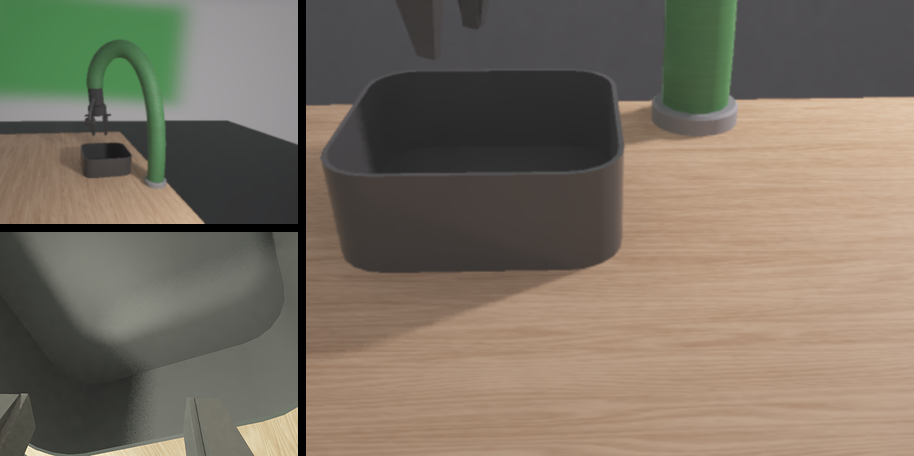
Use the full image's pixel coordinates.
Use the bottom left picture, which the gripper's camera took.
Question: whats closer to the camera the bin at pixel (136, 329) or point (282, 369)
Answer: It looks like point (282, 369) is nearer.

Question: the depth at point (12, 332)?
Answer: Looks like 24 centimetres.

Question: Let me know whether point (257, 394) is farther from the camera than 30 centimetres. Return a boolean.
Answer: false

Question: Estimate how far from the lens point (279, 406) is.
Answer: 18 centimetres, roughly.

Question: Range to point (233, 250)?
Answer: Roughly 20 centimetres.

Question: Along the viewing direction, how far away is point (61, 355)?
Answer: 27 centimetres.

